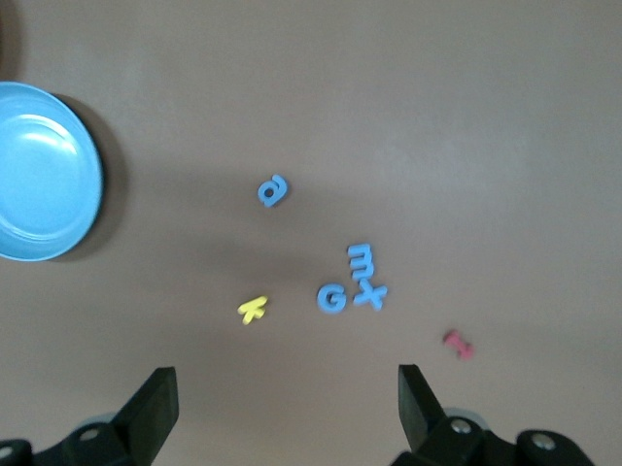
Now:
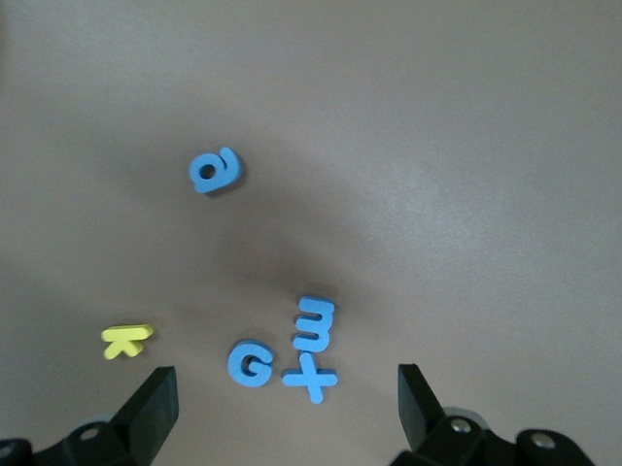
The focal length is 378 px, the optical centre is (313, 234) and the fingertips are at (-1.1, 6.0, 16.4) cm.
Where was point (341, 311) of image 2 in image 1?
[376, 247]
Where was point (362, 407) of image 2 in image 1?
[408, 301]
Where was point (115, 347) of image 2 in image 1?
[248, 315]
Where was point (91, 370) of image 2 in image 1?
[239, 334]
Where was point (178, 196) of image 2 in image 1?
[256, 213]
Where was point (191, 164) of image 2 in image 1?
[258, 191]
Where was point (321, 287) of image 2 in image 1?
[358, 237]
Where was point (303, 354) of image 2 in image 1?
[361, 280]
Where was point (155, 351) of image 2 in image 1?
[273, 310]
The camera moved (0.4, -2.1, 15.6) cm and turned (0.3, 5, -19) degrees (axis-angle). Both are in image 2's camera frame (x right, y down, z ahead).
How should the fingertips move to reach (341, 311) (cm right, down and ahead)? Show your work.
Match in image 1: (376, 247)
Lens distortion: small
Corrected for the turn = (376, 247) rotated by (-0.3, -5, 19) degrees = (335, 263)
Parallax in y = 263 - 311 = -48 px
Pixels from centre = 263 - 234 = 29 px
Depth = (focal length × move down - pixels from centre × move ahead) / parallax = (378 × (-2.1) - 29 × 15.6) / (-48) = (-793.8 - 452.4) / (-48) = -1246.2 / (-48) = 26.0 cm
Right of the camera = (x - centre x) × depth / focal length = (341 - 313) × 26.0 / 378 = 1.9 cm
Down from the camera = (y - centre y) × depth / focal length = (311 - 234) × 26.0 / 378 = 5.3 cm
Offset = (right, down, depth) - fingertips = (1.9, 5.3, 26.0) - (-1.1, 6.0, 16.4) = (3.0, -0.7, 9.6) cm
Is that point where the fingertips would close? no
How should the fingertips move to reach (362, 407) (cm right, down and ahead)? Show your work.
Match in image 1: (408, 301)
Lens distortion: small
Corrected for the turn = (408, 301) rotated by (-0.3, -5, 19) degrees = (348, 324)
Parallax in y = 324 - 407 = -83 px
Pixels from centre = 324 - 234 = 90 px
Depth = (focal length × move down - pixels from centre × move ahead) / parallax = (378 × (-2.1) - 90 × 15.6) / (-83) = (-793.8 - 1404) / (-83) = -2197.8 / (-83) = 26.5 cm
Right of the camera = (x - centre x) × depth / focal length = (362 - 313) × 26.5 / 378 = 3.4 cm
Down from the camera = (y - centre y) × depth / focal length = (407 - 234) × 26.5 / 378 = 12.1 cm
Offset = (right, down, depth) - fingertips = (3.4, 12.1, 26.5) - (-1.1, 6.0, 16.4) = (4.5, 6.1, 10.1) cm
Is that point where the fingertips would close? no
